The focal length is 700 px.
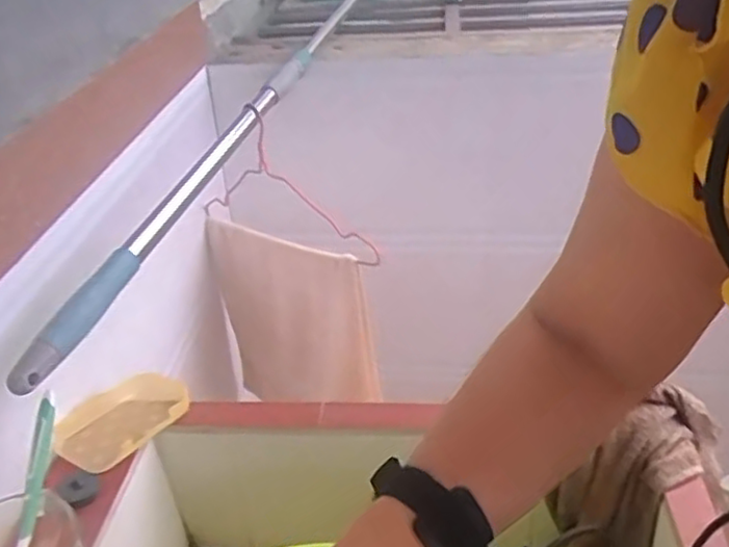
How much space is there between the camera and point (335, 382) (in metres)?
0.999

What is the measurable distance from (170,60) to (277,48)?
0.866 ft

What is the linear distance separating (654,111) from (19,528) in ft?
1.795

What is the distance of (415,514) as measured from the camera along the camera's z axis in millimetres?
365

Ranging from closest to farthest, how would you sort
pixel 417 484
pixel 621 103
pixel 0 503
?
pixel 621 103 → pixel 417 484 → pixel 0 503

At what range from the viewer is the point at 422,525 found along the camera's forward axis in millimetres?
367

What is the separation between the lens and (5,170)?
2.046ft

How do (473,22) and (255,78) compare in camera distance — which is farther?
(473,22)

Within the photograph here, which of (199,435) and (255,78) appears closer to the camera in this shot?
(199,435)

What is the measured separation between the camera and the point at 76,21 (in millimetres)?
763

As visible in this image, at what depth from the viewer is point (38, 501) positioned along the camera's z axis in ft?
1.775

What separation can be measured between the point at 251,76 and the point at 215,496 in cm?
72.1

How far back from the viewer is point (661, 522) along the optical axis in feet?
1.949

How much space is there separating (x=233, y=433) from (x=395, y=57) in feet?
2.208

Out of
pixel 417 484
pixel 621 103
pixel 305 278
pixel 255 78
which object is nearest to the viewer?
pixel 621 103

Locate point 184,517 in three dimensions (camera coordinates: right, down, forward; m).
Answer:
(-0.191, 0.259, 0.740)

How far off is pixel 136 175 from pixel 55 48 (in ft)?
0.538

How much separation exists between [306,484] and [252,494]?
5.5cm

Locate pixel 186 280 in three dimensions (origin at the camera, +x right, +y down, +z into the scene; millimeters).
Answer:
(-286, 11, 1119)

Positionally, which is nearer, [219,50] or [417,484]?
[417,484]

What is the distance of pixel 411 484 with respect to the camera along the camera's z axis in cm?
38.2

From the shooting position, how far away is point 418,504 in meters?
0.370

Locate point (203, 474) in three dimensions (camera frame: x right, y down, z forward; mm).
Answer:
(-159, 198, 688)
